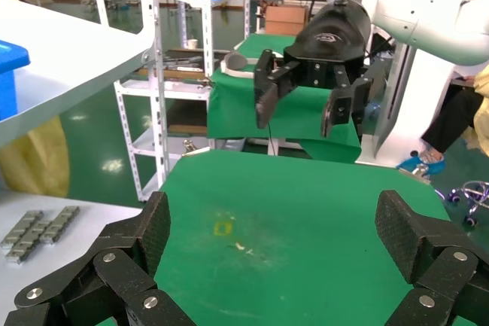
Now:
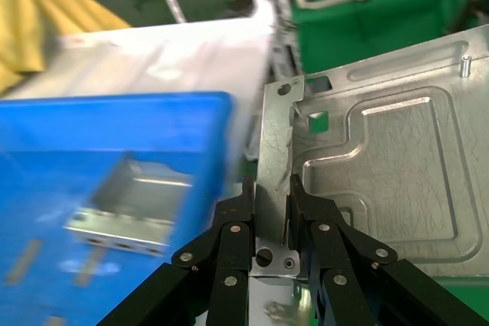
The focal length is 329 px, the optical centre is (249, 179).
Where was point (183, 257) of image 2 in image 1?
on the gripper
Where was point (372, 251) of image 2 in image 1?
on the gripper
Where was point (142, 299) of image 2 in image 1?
on the gripper
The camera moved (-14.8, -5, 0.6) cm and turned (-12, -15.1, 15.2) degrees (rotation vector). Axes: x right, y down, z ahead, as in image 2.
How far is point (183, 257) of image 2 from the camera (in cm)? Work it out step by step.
Match in image 1: it moves with the camera, so can't triangulate
Estimated depth ≈ 11.0 cm
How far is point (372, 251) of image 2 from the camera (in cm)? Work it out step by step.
Match in image 1: it moves with the camera, so can't triangulate
Estimated depth ≈ 11.0 cm
